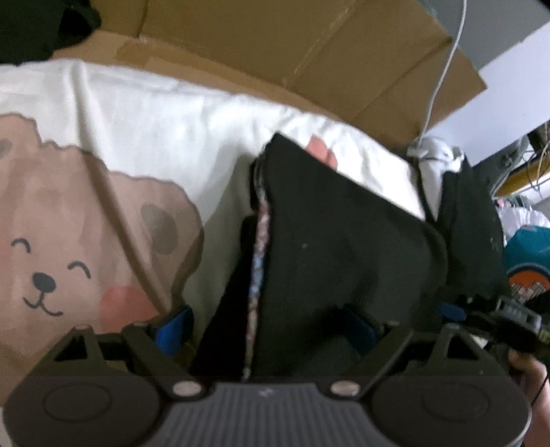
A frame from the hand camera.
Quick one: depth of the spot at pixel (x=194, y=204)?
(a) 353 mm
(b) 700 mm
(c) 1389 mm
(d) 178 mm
d
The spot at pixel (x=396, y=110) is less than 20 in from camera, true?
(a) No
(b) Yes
b
